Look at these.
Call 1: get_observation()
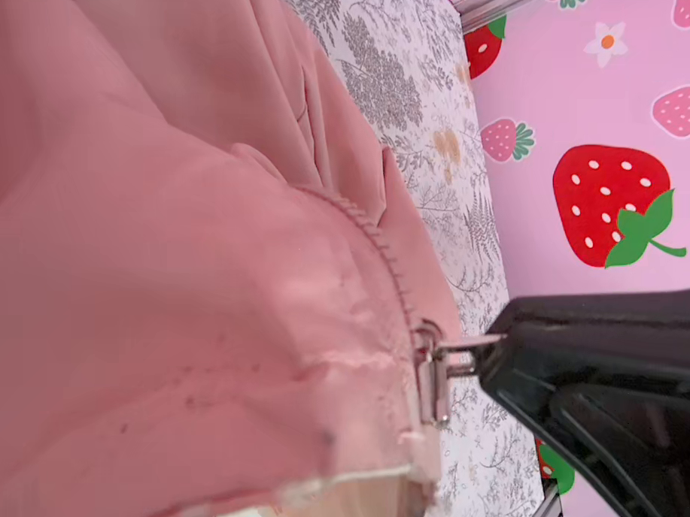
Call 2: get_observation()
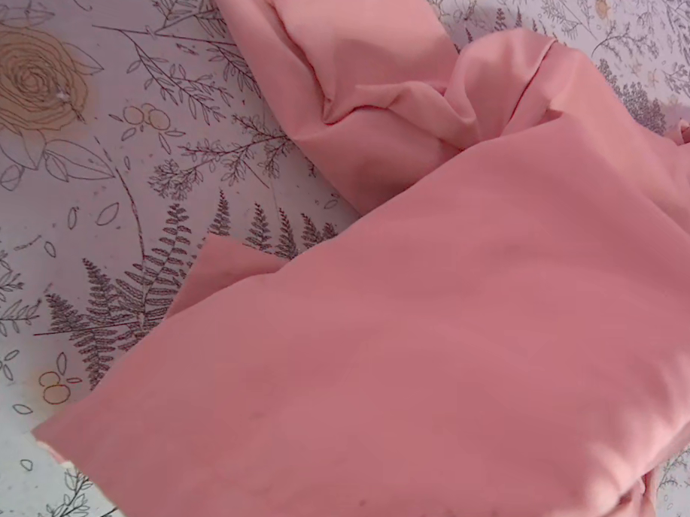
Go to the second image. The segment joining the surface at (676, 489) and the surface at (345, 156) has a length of 17.3 in.
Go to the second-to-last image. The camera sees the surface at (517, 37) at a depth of 30.9 in.
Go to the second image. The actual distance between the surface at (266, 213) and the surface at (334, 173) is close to 1.6 in.
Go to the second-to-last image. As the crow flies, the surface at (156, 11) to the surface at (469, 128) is 21.1 in.
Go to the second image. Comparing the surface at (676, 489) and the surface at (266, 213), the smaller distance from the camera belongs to the surface at (266, 213).
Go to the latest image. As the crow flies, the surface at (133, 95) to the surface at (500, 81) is 7.4 in.
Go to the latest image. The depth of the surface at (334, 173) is 11.6 in.
